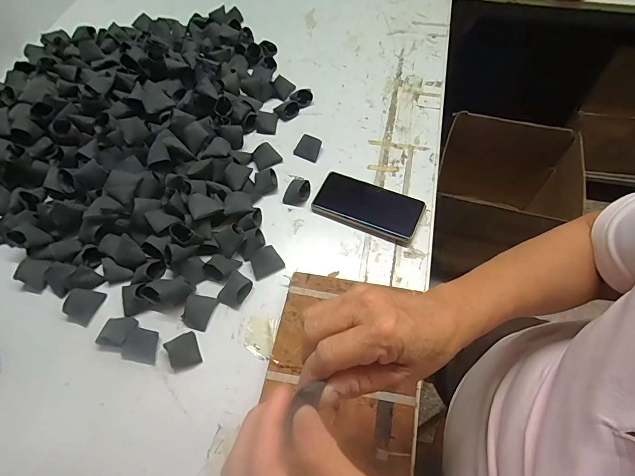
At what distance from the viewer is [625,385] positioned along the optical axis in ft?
0.684

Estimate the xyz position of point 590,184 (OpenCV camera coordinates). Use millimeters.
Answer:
(1013, -199, 1225)

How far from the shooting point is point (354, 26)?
0.747 meters

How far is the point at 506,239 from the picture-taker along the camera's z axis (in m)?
0.986

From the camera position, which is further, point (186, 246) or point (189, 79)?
point (189, 79)

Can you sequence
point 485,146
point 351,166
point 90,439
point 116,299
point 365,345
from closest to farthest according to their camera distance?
point 365,345, point 90,439, point 116,299, point 351,166, point 485,146

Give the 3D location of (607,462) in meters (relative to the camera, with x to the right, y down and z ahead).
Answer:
(0.183, 0.142, 0.207)

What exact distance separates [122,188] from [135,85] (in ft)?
0.670

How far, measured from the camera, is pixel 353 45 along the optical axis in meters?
0.733

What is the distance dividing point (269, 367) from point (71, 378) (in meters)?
0.247

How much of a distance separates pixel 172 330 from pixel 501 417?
401 mm

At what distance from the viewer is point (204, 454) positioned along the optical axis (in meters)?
0.412

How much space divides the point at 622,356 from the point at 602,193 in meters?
1.396

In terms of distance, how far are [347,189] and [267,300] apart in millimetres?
210

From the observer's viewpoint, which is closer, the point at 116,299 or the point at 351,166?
the point at 116,299

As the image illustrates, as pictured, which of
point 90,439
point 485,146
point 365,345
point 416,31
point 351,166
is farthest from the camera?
point 485,146

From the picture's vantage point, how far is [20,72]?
74.8 centimetres

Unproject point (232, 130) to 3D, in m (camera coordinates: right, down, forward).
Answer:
(-0.138, -0.178, 0.605)

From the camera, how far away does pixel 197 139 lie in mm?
574

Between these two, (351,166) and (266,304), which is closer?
(266,304)

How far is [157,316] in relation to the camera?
49.7 cm

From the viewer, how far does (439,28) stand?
2.348 feet

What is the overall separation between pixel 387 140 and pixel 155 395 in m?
0.501
